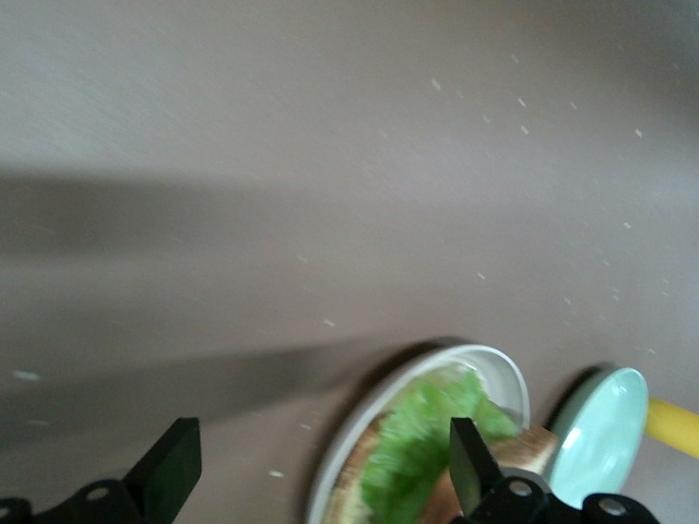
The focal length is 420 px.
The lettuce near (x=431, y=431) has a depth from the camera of 26.5 cm.
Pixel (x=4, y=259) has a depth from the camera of 14.9 cm.
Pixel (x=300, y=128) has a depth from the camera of 20.2 cm.
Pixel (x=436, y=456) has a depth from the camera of 26.3 cm.
